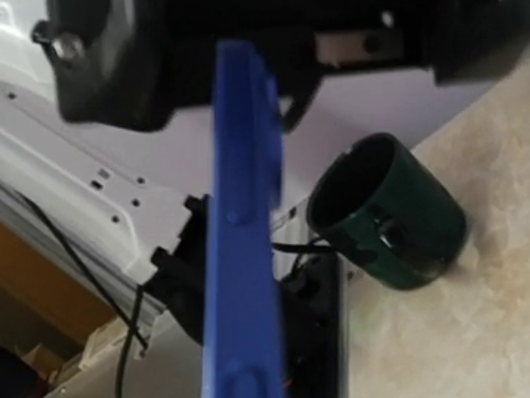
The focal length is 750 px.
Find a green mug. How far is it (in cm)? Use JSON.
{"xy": [378, 206], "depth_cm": 49.1}
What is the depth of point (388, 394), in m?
0.47
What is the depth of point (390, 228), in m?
0.48
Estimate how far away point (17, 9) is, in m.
0.37
